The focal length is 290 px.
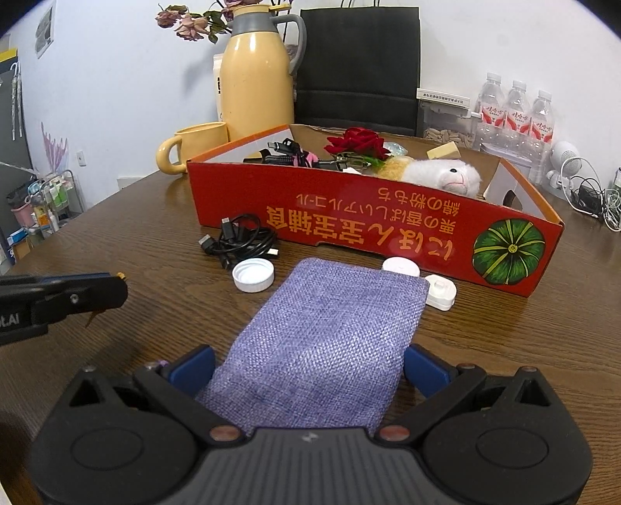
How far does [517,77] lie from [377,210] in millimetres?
600

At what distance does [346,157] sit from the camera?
0.255 metres

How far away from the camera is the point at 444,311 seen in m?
0.185

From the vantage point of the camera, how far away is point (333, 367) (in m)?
0.145

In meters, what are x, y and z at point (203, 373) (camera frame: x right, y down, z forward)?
(-0.048, 0.042, 0.118)

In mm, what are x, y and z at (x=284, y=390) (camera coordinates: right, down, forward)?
(-13, 54, 134)

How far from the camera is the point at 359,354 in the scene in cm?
15.0

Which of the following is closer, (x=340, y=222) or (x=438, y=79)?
(x=340, y=222)

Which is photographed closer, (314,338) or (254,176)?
(314,338)

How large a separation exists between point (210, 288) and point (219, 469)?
0.175 m

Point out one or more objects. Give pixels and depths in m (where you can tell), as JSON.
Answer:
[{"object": "white bottle cap", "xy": [253, 275], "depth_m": 0.204}, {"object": "coiled black USB cable", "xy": [241, 241]}, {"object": "red cardboard box", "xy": [369, 229], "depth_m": 0.216}, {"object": "plush toy", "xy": [446, 177], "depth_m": 0.222}, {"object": "flat purple woven pouch", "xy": [330, 323], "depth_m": 0.169}]

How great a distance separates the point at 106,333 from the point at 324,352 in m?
0.156

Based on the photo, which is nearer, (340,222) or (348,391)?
(348,391)

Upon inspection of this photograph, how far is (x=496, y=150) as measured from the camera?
1.389ft

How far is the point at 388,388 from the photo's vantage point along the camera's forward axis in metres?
0.135

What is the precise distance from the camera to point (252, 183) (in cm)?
22.8

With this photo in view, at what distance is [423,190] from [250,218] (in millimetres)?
147

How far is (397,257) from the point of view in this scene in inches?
8.73
